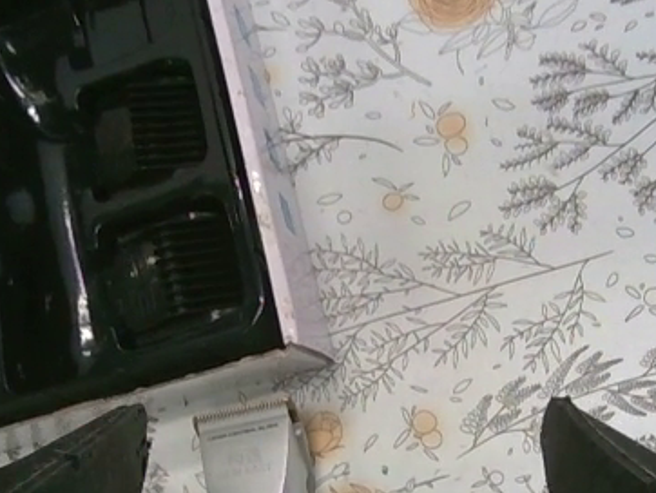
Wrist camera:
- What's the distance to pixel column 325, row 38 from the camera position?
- Around 34.6 centimetres
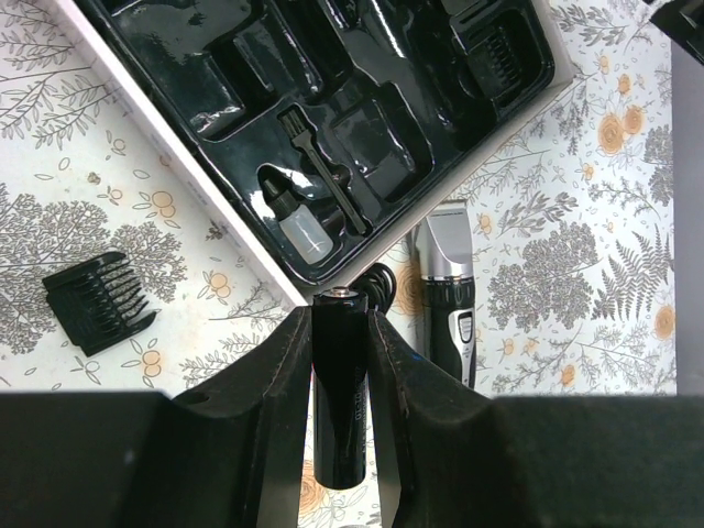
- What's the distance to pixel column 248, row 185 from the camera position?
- Around 22.7 centimetres
